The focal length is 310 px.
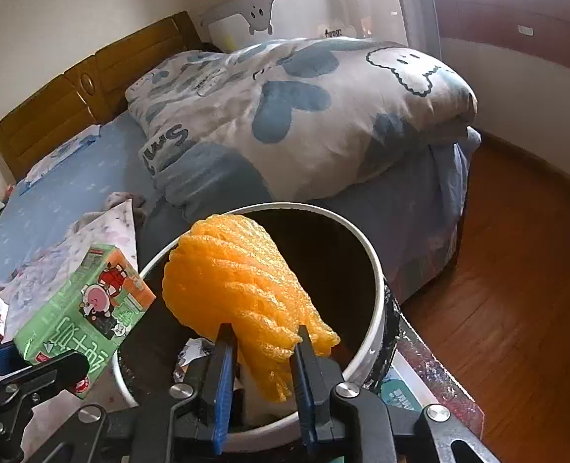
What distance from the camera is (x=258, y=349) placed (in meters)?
0.097

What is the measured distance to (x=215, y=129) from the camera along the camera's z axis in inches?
16.89

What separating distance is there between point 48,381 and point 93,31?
2.502 metres

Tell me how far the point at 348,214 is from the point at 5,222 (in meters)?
1.678

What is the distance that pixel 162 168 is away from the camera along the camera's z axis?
44.1cm

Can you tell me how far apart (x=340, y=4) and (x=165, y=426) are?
102.9 cm

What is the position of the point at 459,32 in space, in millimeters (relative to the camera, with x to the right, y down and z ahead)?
(871, -980, 1069)

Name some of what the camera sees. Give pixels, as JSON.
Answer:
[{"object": "orange foam fruit net", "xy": [239, 285]}]

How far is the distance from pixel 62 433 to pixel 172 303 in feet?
0.261

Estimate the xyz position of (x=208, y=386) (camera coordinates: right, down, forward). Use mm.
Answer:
(-21, 44, 77)

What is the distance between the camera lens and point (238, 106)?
442 mm

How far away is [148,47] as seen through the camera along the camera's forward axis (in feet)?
5.889

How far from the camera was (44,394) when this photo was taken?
0.312 feet

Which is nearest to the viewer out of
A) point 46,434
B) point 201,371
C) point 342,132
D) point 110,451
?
point 110,451

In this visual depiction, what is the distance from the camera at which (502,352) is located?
60.8cm

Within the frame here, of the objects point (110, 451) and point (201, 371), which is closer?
point (110, 451)

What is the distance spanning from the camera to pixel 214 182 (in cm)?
37.7

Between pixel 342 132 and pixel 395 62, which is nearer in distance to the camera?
pixel 342 132
